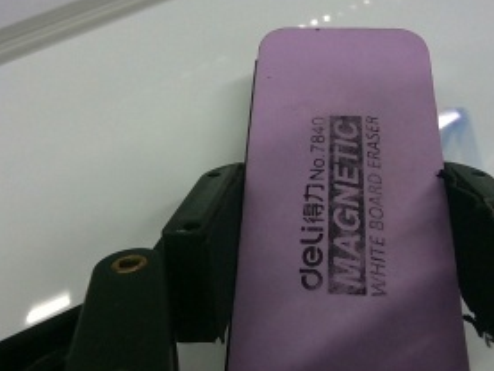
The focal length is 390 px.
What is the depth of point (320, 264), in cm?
8.0
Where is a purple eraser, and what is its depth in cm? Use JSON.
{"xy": [348, 320], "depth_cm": 7.6}
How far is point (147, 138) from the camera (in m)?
0.135
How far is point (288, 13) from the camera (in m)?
0.157
